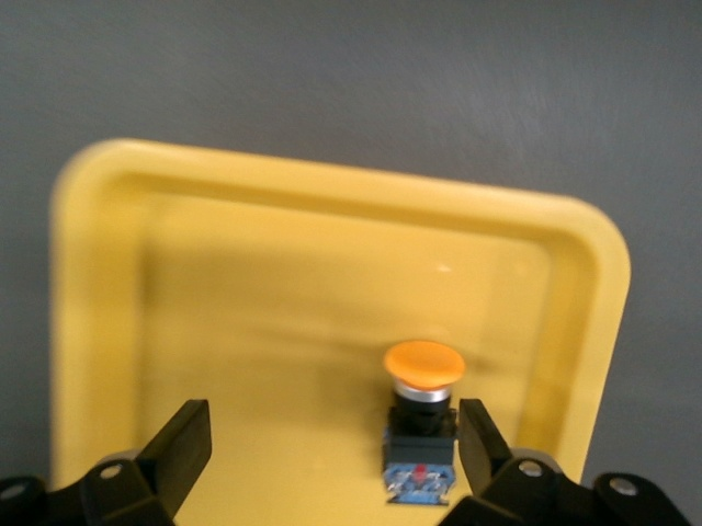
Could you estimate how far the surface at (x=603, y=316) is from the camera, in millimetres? Maybe 196mm.
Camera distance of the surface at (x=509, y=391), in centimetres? The camera is 23.1cm from the surface at (x=509, y=391).
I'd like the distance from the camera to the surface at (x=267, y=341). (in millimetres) It's roughly 231mm from the lens.
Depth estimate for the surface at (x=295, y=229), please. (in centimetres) The camera is 22.0cm from the surface at (x=295, y=229).
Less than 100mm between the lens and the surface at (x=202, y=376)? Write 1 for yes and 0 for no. 0
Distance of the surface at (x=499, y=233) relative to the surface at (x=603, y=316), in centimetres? Straight line: 6.1cm.
